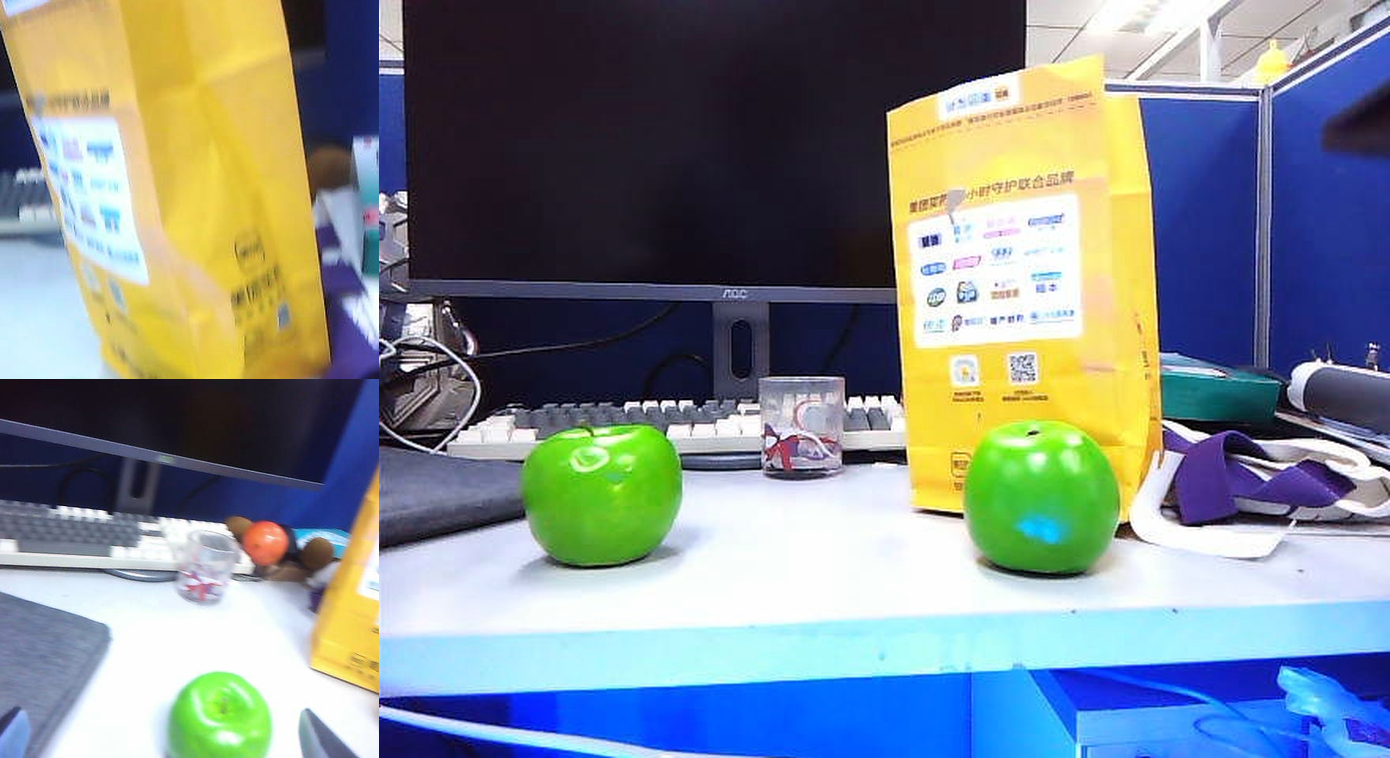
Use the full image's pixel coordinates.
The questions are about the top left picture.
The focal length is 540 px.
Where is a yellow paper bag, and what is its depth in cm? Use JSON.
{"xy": [168, 182], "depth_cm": 25.6}
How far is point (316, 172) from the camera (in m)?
0.522
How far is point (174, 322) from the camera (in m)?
0.283
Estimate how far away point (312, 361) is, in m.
0.326
